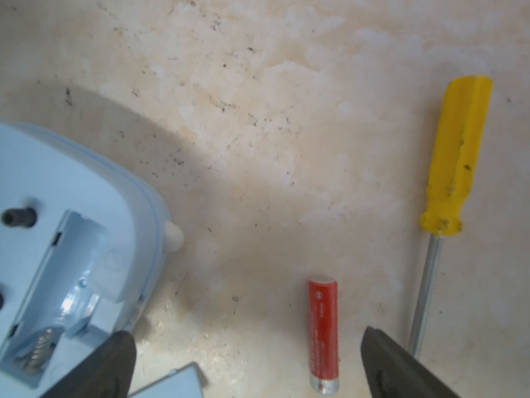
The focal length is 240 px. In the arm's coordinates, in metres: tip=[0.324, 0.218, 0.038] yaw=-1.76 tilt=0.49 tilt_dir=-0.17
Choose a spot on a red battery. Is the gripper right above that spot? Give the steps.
Red battery: at (324, 358)
Where the gripper would land: (251, 306)
Gap right in the image ~ 0.034 m
Gap up in the image ~ -0.017 m
Image right, in the arm's axes = (cos(yaw), sin(yaw)) = (cos(-1.76), sin(-1.76)) = (-0.188, -0.982)
Image up, in the arm's axes = (-sin(yaw), cos(yaw)) = (0.982, -0.188)
Move = gap right * image right + gap up * image up = 0.034 * (-0.188, -0.982) + (-0.017) * (0.982, -0.188) = (-0.023, -0.030) m
New position = tip + move = (0.324, 0.218) + (-0.023, -0.030) = (0.301, 0.188) m
Distance to move = sqrt((-0.023)**2 + (-0.030)**2) = 0.038 m
Lined up (within 0.02 m)? 0.038 >= 0.02, so no
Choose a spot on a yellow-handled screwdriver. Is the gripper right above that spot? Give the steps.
Yellow-handled screwdriver: at (468, 93)
Where the gripper would land: (251, 306)
Gap right in the image ~ 0.096 m
Gap up in the image ~ 0.096 m
Image right, in the arm's axes = (cos(yaw), sin(yaw)) = (cos(-1.76), sin(-1.76)) = (-0.188, -0.982)
Image up, in the arm's axes = (-sin(yaw), cos(yaw)) = (0.982, -0.188)
Move = gap right * image right + gap up * image up = 0.096 * (-0.188, -0.982) + 0.096 * (0.982, -0.188) = (0.076, -0.112) m
New position = tip + move = (0.324, 0.218) + (0.076, -0.112) = (0.400, 0.106) m
Distance to move = sqrt(0.076**2 + (-0.112)**2) = 0.135 m
Lined up (within 0.02 m)? 0.135 >= 0.02, so no
